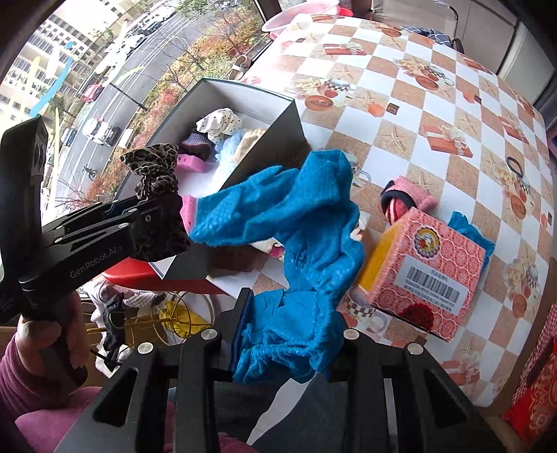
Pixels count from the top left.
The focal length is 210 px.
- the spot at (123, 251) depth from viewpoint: 3.9 in
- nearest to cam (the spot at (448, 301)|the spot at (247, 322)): The spot at (247, 322)
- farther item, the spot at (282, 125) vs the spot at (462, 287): The spot at (282, 125)
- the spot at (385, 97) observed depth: 11.6 in
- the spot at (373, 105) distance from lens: 11.8 in
